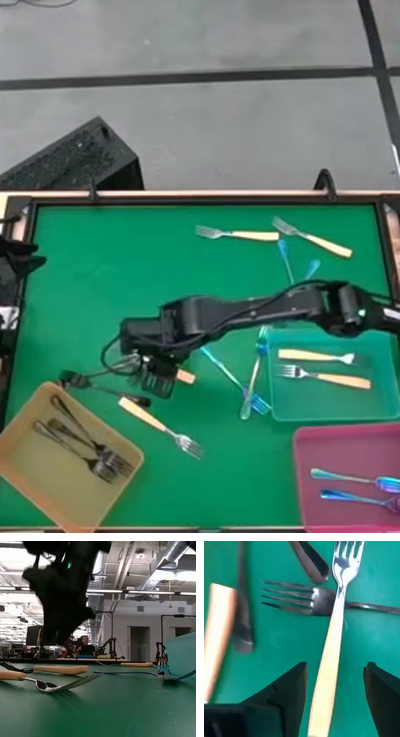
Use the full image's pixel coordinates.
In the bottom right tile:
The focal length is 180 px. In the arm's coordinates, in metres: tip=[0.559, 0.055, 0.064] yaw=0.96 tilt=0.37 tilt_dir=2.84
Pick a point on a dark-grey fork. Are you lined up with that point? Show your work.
Dark-grey fork: pixel (371, 606)
Where the gripper would land: (336, 661)
Offset right in the picture ≈ 0.030 m
Offset up in the picture ≈ 0.048 m
Picture right, in the arm's axes = (cos(yaw), sin(yaw)) = (cos(0.96), sin(0.96)) = (0.574, 0.819)
Picture up, in the arm's axes = (-sin(yaw), cos(yaw)) = (-0.819, 0.574)
Move = offset right × picture right + offset up × picture up = 0.030 × (0.574, 0.819) + 0.048 × (-0.819, 0.574) = (-0.022, 0.052) m
Target = tip + move = (0.559, 0.055) + (-0.022, 0.052) = (0.537, 0.107) m
Length of the move = √((-0.022)² + 0.052²) = 0.056 m
Lined up (within 0.02 m)? 0.056 ≥ 0.02, so no
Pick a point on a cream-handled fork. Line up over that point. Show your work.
Cream-handled fork: pixel (330, 634)
Where the gripper would land: (336, 661)
Offset right in the picture ≈ -0.005 m
Offset up in the picture ≈ 0.023 m
Picture right, in the arm's axes = (cos(yaw), sin(yaw)) = (cos(0.96), sin(0.96)) = (0.574, 0.819)
Picture up, in the arm's axes = (-sin(yaw), cos(yaw)) = (-0.819, 0.574)
Move = offset right × picture right + offset up × picture up = -0.005 × (0.574, 0.819) + 0.023 × (-0.819, 0.574) = (-0.022, 0.009) m
Target = tip + move = (0.559, 0.055) + (-0.022, 0.009) = (0.537, 0.064) m
Length of the move = √((-0.022)² + 0.009²) = 0.024 m
Lined up before moving (within 0.02 m)? 0.024 ≥ 0.02, so no
